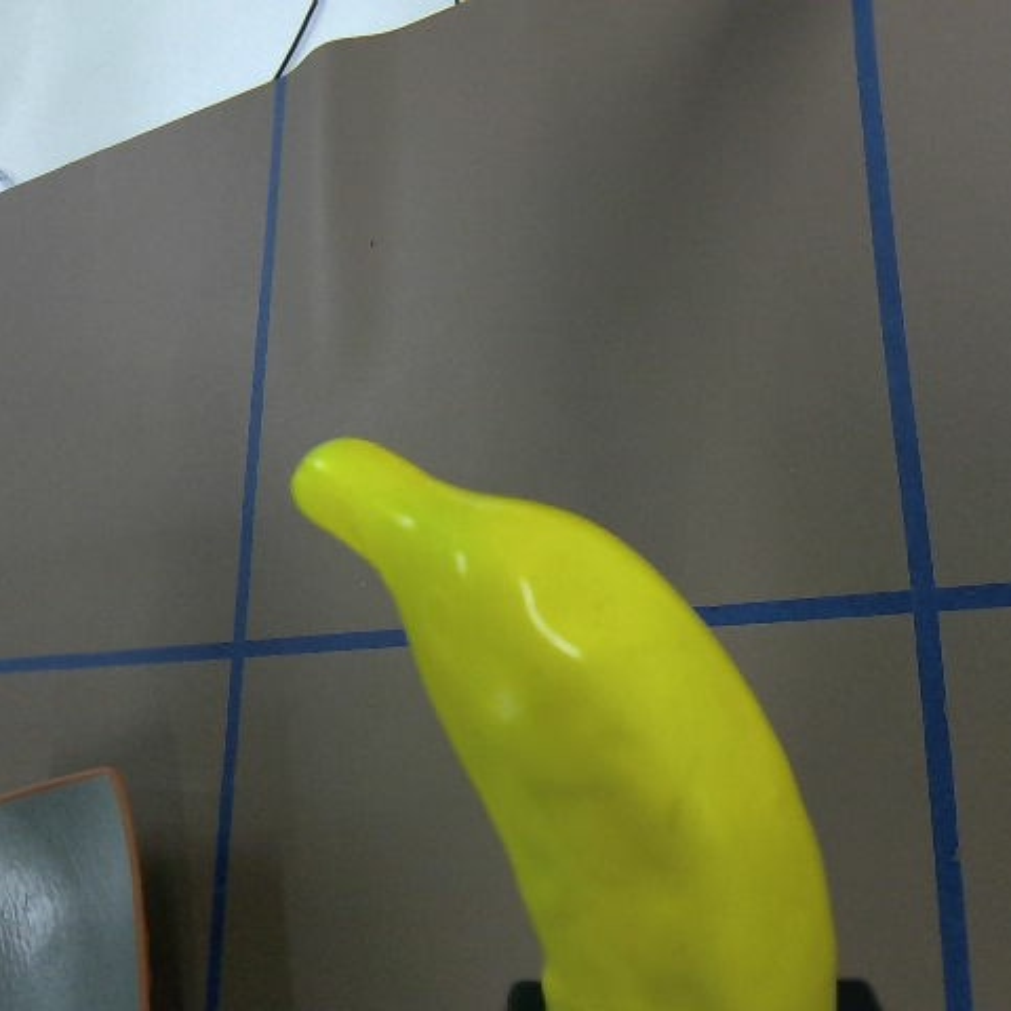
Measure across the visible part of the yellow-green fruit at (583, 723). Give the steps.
Real size ≈ 3.7 cm
Opposite edges: (473, 778), (726, 653)
Apparent size = √((726 − 473)² + (778 − 653)²) = 282 px
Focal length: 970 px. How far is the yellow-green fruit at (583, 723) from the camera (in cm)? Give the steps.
Distance = focal length × real size ÷ apparent size = 970 × 3.7 ÷ 282 = 12.7 cm
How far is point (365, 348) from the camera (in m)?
0.595
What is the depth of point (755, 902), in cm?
11.7
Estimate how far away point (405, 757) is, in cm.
52.3
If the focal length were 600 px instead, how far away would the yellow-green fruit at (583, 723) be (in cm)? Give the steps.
Distance = focal length × real size ÷ apparent size = 600 × 3.7 ÷ 282 = 7.9 cm
